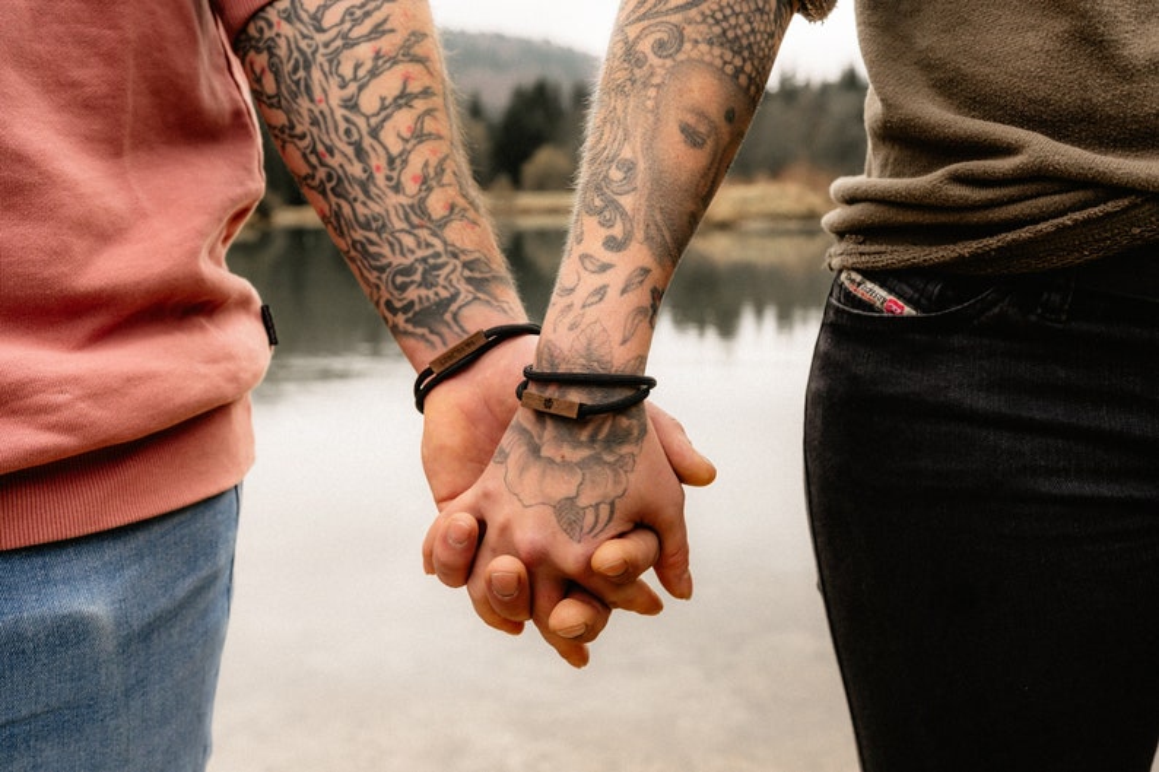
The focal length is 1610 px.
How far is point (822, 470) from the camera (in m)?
0.832
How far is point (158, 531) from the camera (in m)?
0.748
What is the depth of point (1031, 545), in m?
0.782
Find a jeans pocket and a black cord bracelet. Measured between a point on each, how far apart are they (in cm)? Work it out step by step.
Jeans pocket: at (911, 295), depth ≈ 79.7 cm
Black cord bracelet: at (581, 380), depth ≈ 79.2 cm
Gap in the image plane ≈ 16.9 cm
Depth gap = 79.7 - 79.2 = 0.5 cm
Total distance = √(gap in the image plane² + depth gap²) = √(16.9² + 0.5²) = 16.9 cm
